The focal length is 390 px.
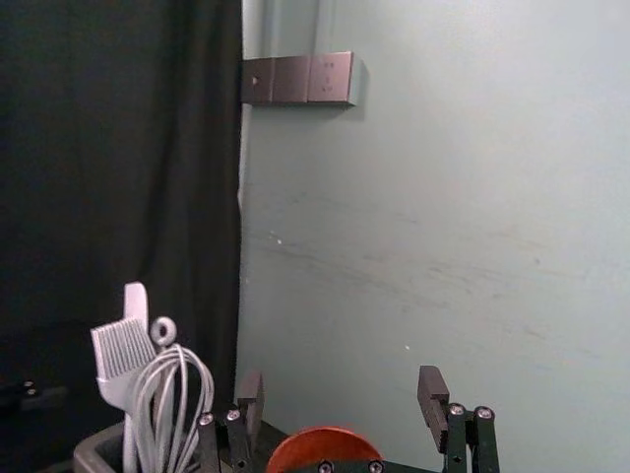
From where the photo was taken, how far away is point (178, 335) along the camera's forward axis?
3.024 ft

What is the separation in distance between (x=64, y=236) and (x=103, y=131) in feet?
0.679

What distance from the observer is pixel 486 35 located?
599 millimetres

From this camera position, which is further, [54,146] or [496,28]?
[54,146]

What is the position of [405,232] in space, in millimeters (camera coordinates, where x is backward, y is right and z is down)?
(-706, 165, -9)

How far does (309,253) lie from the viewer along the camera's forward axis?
0.825 m

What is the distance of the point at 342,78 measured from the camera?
0.695 m

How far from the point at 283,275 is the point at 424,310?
1.057ft

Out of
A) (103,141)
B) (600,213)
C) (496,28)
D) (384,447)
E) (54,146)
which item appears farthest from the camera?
(384,447)

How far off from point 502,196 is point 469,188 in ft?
0.173

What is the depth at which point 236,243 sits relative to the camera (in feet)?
2.956

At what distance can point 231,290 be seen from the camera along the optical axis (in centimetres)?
91.1

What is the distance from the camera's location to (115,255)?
786mm

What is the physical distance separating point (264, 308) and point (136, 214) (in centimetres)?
34.9

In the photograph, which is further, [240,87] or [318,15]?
[240,87]

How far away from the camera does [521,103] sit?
0.585 m

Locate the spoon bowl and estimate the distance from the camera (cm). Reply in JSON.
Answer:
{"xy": [325, 446], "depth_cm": 19.0}

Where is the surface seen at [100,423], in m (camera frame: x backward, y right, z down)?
(-0.499, -0.277, 0.242)
